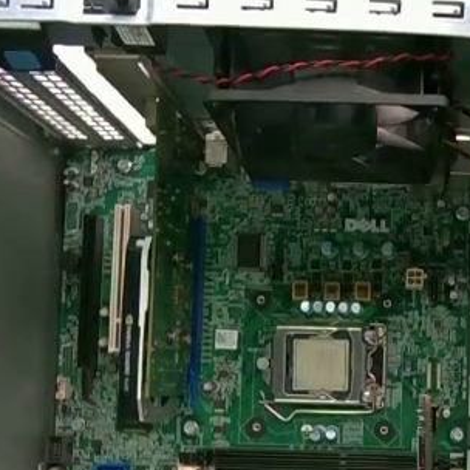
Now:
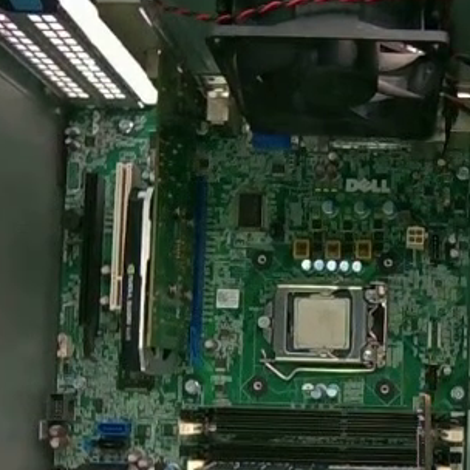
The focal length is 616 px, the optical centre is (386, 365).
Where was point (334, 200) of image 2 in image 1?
[333, 240]
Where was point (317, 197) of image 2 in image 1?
[316, 237]
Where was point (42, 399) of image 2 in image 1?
[40, 442]
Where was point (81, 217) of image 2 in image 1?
[79, 257]
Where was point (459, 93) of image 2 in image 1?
[458, 136]
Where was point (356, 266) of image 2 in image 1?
[355, 308]
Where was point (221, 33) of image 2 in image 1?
[219, 97]
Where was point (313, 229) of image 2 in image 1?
[311, 270]
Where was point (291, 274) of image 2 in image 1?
[290, 315]
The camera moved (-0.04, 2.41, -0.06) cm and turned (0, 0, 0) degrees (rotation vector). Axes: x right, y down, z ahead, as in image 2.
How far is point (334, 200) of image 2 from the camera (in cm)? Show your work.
Same point in image 1: (333, 240)
Lens distortion: small
With the camera's turn undone = (333, 240) rotated by (0, 0, 0) degrees = (333, 240)
Parallax in y = 240 - 200 = 40 px
Pixels from centre = 240 - 365 = -125 px
Depth = (focal length * move down - pixels from centre * move ahead) / parallax = (616 * 2.41 - (-125) * (-0.06)) / 40 = (1484.56 - 7.5) / 40 = 1477.06 / 40 = 36.9 cm
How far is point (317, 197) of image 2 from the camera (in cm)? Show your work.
Same point in image 1: (316, 237)
Lens distortion: small
With the camera's turn undone = (316, 237) rotated by (0, 0, 0) degrees = (316, 237)
Parallax in y = 237 - 197 = 40 px
Pixels from centre = 237 - 365 = -128 px
Depth = (focal length * move down - pixels from centre * move ahead) / parallax = (616 * 2.41 - (-128) * (-0.06)) / 40 = (1484.56 - 7.68) / 40 = 1476.88 / 40 = 36.9 cm
